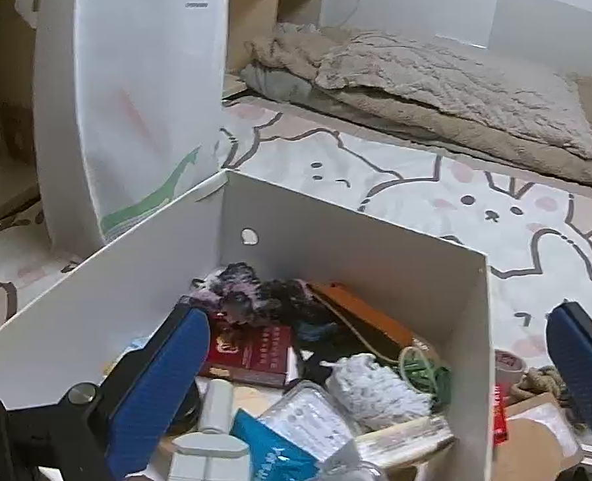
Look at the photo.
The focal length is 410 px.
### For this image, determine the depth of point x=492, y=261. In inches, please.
19.6

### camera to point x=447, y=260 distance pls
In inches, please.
13.4

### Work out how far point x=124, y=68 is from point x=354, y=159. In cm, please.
45.2

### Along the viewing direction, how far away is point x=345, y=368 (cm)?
29.1

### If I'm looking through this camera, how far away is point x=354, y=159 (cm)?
69.6

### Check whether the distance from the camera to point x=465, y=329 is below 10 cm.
No

